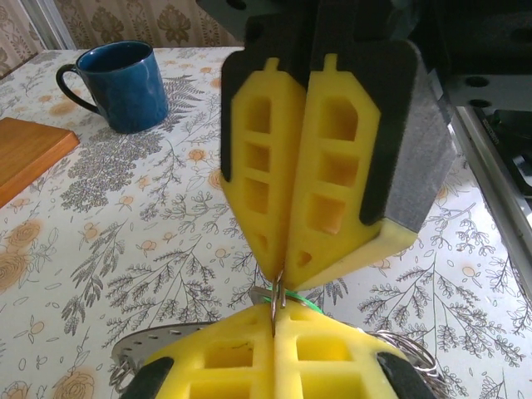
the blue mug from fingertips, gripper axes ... left by 16.6 centimetres, up by 4.1 centimetres, forward by 30.9 centimetres
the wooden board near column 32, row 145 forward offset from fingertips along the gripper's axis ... 29.9 centimetres
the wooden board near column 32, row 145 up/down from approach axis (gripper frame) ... down by 3.6 centimetres
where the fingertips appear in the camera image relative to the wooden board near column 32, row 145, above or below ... below
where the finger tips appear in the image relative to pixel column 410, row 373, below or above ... above
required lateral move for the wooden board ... left
